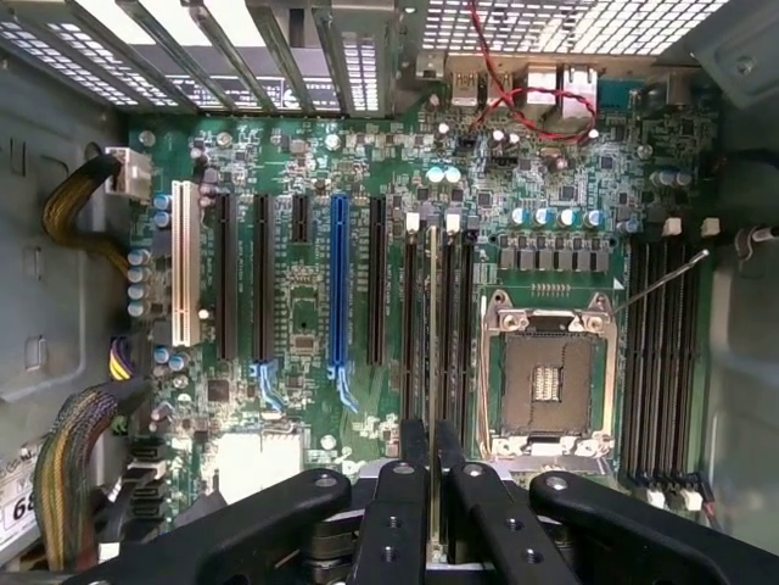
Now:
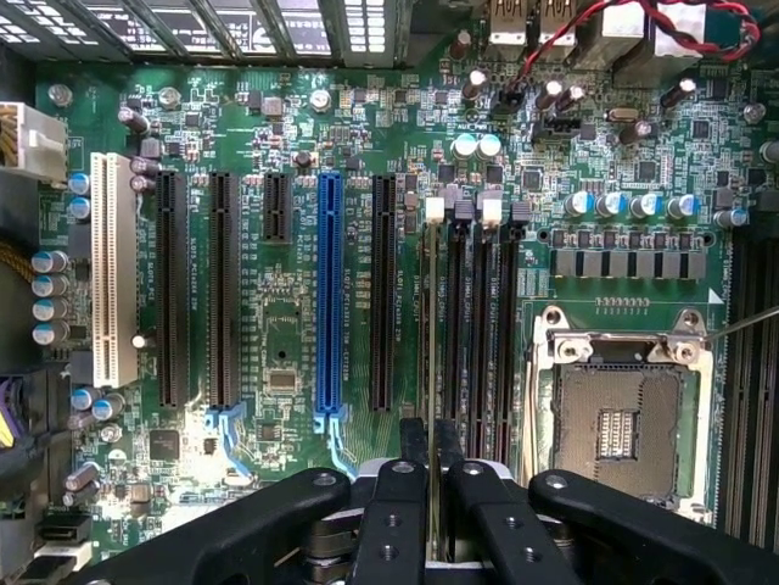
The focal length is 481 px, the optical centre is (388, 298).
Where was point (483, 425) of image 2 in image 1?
[449, 376]
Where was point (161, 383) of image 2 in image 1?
[218, 344]
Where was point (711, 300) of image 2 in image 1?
[615, 286]
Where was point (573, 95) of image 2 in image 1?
[512, 140]
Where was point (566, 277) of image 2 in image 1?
[510, 269]
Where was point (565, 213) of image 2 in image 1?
[508, 223]
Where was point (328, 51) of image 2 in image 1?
[337, 107]
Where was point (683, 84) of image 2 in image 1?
[590, 133]
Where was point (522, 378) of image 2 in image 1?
[478, 342]
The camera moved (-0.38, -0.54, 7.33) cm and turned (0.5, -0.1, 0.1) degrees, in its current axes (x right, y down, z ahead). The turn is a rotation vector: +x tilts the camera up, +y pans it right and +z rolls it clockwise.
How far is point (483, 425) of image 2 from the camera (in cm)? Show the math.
In image 1: (449, 376)
Lens distortion: small
Without the rotation = (449, 376) rotated by (-0.5, 0.1, -0.1) degrees = (450, 380)
Shift in y = 380 - 425 = -45 px
Pixels from centre = 380 - 298 = 82 px
Depth = (focal length * move down - pixels from centre * move ahead) / shift = (481 * (-0.54) - 82 * 7.33) / (-45) = (-259.74 - 601.06) / (-45) = -860.8 / (-45) = 19.1 cm
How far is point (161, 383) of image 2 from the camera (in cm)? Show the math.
In image 1: (218, 344)
Lens distortion: small
Without the rotation = (218, 344) rotated by (-0.5, 0.1, -0.1) degrees = (219, 349)
Shift in x = 219 - 161 = 58 px
Pixels from centre = 219 - 388 = -169 px
Depth = (focal length * move right - pixels from centre * move ahead) / shift = (481 * (-0.38) - (-169) * 7.33) / 58 = (-182.78 - (-1238.77)) / 58 = 1055.99 / 58 = 18.2 cm
